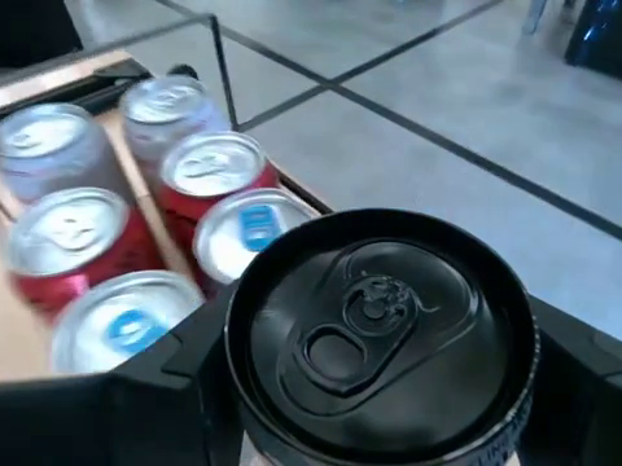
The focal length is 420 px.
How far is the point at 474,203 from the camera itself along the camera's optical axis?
1.62 meters

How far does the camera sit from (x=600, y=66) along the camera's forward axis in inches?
89.61

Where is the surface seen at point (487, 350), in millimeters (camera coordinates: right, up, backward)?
(32, -21, -76)

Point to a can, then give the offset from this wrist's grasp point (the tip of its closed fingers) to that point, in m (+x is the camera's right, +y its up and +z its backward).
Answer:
[379,330], offset (0.000, 0.000, 0.030)

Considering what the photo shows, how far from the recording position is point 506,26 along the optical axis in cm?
273.7

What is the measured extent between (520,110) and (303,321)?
7.596ft

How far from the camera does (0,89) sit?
0.62 metres

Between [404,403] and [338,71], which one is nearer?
[404,403]

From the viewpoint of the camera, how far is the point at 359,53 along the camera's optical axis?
8.404 feet

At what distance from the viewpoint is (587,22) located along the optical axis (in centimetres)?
222.9

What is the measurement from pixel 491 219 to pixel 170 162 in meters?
1.54

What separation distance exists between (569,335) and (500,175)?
6.014 ft

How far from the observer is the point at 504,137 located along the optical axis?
1912 mm

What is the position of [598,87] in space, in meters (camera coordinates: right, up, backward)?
(1.516, 0.769, -2.175)

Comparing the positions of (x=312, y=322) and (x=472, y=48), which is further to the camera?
(x=472, y=48)

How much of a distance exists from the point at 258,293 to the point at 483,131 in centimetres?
209.4

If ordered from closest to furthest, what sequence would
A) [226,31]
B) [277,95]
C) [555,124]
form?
1. [555,124]
2. [277,95]
3. [226,31]

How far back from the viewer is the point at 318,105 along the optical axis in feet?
7.12
